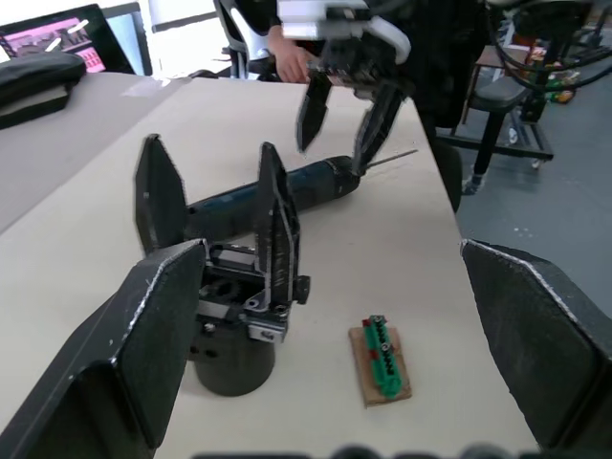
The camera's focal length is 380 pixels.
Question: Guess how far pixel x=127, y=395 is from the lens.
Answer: Estimated at 2.4 inches.

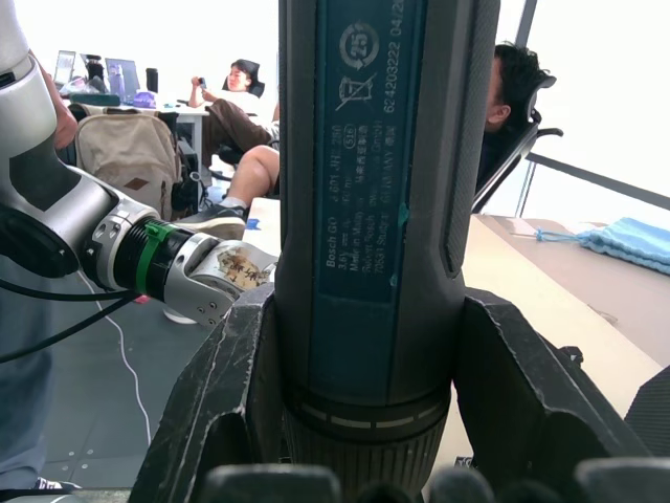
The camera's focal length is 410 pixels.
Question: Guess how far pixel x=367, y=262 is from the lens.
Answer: Estimated at 2.7 inches.

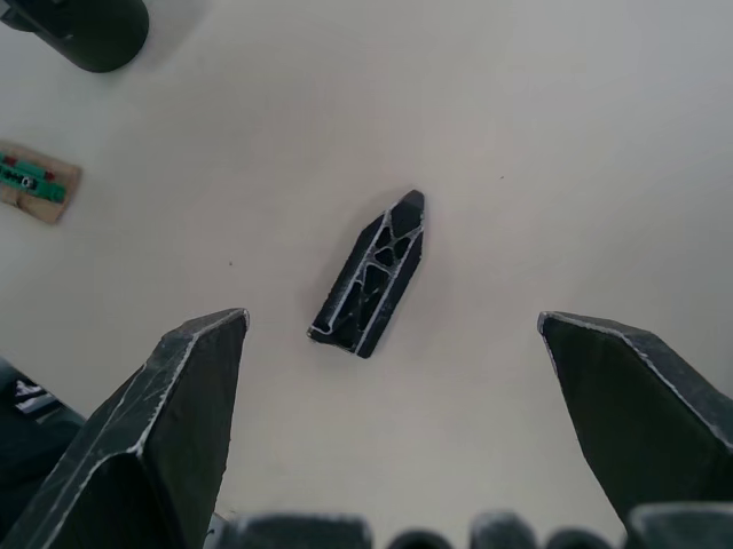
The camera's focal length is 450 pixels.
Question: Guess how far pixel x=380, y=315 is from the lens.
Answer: Estimated at 7.2 inches.

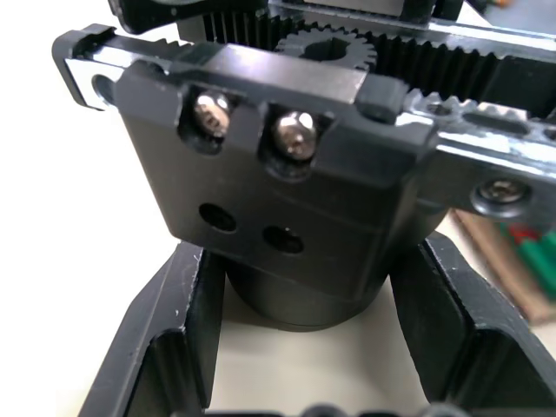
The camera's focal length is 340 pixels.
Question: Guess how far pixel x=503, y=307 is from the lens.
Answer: Estimated at 2.4 inches.

